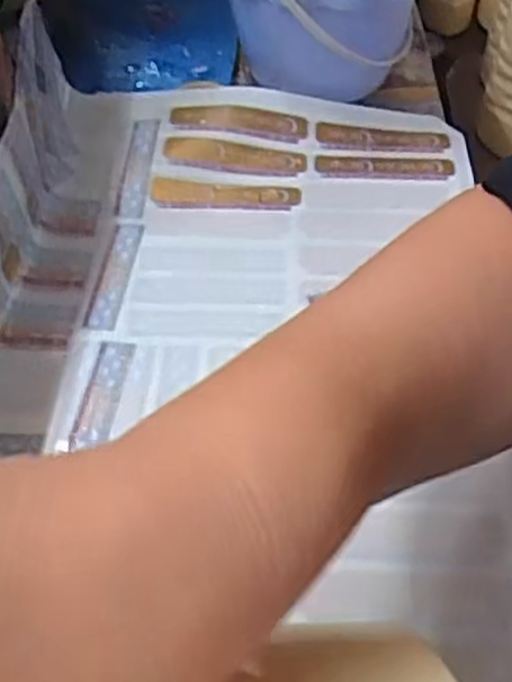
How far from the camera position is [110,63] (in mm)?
617

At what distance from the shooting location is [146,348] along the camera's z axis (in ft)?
1.514

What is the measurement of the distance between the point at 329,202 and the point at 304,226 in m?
0.027

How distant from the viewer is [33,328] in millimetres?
467

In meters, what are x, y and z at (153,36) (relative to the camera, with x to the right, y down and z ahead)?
(-0.080, -0.236, 0.650)

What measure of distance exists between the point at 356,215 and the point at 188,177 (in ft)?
0.360

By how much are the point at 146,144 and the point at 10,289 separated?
0.462 feet

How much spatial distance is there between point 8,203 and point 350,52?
0.782ft

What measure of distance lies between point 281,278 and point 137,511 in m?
0.332

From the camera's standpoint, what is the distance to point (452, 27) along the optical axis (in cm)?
116.8

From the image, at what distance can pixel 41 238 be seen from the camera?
1.659 ft

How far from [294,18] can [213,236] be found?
154mm

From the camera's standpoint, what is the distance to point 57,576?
0.510ft

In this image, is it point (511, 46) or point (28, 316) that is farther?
point (511, 46)

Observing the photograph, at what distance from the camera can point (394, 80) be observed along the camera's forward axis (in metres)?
0.613

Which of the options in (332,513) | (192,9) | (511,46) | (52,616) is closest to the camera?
(52,616)

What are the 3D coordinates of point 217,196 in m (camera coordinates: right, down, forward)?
(-0.024, -0.092, 0.538)

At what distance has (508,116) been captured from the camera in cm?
95.5

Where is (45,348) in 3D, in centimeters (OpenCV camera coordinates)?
(-10.9, 0.3, 46.0)

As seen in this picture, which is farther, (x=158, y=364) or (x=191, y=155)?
(x=191, y=155)

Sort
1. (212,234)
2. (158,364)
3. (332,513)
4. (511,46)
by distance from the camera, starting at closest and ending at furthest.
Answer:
(332,513) < (158,364) < (212,234) < (511,46)

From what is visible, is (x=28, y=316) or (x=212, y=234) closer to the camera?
(x=28, y=316)

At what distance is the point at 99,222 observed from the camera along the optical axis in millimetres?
524
